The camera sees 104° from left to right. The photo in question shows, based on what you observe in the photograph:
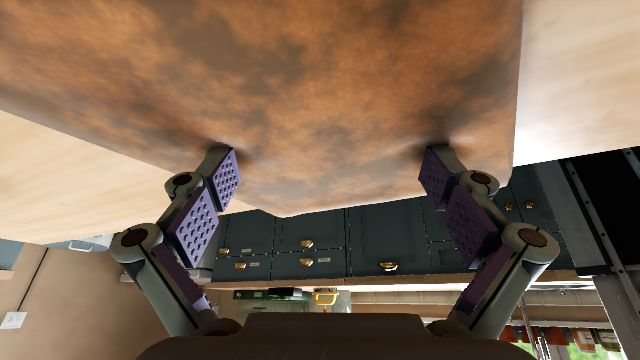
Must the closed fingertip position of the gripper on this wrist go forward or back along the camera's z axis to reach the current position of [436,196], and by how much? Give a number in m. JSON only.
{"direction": "back", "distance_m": 0.018}

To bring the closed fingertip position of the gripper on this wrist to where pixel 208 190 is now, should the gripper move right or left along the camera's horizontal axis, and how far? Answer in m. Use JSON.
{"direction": "left", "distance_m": 0.056}

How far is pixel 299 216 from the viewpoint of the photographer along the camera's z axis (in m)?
1.57

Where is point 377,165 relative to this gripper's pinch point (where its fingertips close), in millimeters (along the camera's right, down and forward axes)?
(29, 0, 6)

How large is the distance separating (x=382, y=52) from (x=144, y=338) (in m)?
2.76

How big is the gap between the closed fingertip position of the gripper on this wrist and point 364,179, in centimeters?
3.4

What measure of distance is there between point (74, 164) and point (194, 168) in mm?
90

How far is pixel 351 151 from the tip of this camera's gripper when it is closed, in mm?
15

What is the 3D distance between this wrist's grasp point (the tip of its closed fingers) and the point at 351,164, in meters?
0.01

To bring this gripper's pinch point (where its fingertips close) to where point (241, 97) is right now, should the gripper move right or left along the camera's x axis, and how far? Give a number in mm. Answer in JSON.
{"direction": "left", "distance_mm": 35}

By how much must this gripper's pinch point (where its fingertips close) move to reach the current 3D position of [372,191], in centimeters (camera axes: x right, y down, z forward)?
(3.3, 1.7, 3.9)

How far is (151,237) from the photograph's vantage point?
84 mm

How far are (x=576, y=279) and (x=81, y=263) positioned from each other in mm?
2733

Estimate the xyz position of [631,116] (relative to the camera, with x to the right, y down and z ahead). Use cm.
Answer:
(14.8, -3.0, 12.0)

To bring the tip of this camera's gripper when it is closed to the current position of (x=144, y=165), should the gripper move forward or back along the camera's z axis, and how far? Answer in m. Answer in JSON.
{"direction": "forward", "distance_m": 0.027}

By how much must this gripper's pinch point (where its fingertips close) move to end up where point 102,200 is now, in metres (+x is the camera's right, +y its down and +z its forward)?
(-0.199, 0.027, 0.086)

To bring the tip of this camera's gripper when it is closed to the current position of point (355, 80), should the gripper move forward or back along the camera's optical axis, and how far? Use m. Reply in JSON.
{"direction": "back", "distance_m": 0.049}

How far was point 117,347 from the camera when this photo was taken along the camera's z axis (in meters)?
1.86

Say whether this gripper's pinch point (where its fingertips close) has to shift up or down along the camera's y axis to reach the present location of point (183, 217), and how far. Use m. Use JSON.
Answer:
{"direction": "down", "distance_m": 0.022}

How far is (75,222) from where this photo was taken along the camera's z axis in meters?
0.29
